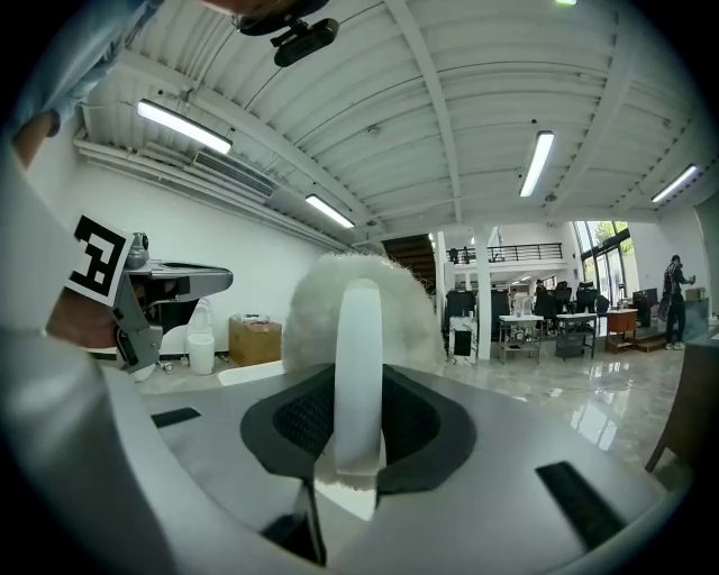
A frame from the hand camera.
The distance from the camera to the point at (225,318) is 2.39 meters.
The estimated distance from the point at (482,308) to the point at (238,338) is 4.14 meters.
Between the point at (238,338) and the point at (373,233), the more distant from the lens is the point at (373,233).
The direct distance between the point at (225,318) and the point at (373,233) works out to 3.73 meters.
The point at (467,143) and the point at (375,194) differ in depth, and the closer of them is the point at (467,143).
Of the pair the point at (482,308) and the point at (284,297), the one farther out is the point at (284,297).
